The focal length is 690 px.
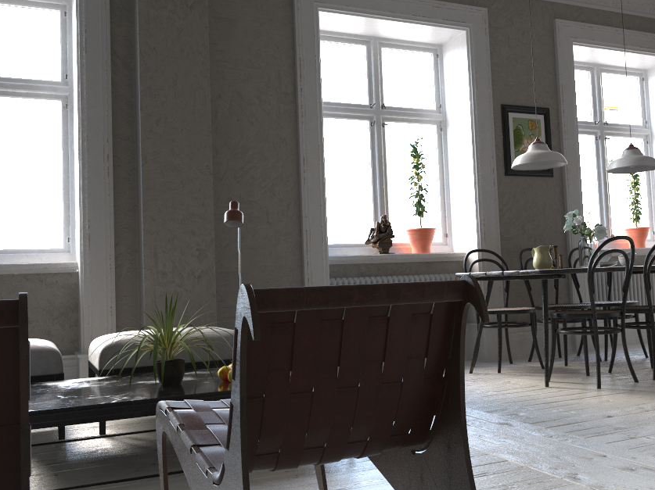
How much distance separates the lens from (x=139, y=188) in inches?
178

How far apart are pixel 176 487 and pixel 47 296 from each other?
2.51 m

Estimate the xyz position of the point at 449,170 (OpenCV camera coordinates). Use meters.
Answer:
(1.07, -0.65, 6.06)

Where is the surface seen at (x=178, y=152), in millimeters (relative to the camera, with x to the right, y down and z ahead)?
(-983, -613, 4558)

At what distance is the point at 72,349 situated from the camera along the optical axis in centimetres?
461

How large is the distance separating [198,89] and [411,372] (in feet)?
11.7

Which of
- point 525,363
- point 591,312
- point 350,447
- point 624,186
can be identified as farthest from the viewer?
point 624,186

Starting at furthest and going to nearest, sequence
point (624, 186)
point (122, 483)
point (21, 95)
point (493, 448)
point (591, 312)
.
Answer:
point (624, 186), point (21, 95), point (591, 312), point (493, 448), point (122, 483)

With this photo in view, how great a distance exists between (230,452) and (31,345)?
237cm

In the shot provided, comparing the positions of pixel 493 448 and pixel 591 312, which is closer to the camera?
pixel 493 448

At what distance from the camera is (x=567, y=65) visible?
6.19 m

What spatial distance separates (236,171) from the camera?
16.1 ft

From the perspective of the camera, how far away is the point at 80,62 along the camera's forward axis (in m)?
4.51

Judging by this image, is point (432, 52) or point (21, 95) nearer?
point (21, 95)

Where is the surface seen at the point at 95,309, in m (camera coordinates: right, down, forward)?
(-1.48, 0.41, 4.45)

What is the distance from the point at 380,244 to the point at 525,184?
1424mm

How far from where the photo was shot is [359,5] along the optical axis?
5369 millimetres

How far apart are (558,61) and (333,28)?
2.08 m

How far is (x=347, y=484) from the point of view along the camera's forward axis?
2.42 m

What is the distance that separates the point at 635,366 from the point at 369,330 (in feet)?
13.7

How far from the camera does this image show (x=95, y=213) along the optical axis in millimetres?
4489

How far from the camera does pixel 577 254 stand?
6.09 m
